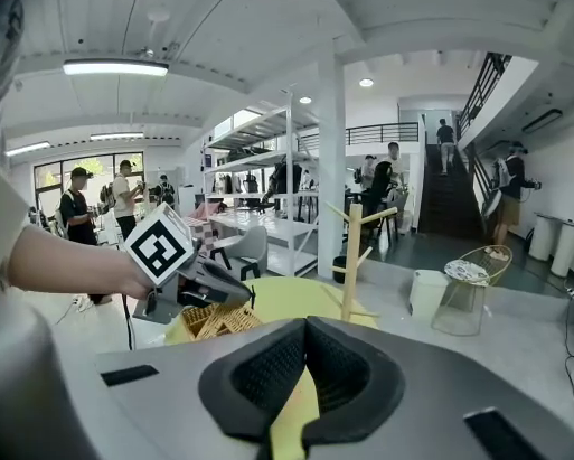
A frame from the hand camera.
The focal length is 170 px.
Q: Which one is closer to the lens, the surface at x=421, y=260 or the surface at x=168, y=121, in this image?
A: It looks like the surface at x=421, y=260 is nearer.
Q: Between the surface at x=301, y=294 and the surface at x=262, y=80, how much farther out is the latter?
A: Something like 5.1 ft.
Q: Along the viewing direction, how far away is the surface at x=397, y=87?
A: I'd say 14.3 ft.
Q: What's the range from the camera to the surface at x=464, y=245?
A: The depth is 6.0 ft.
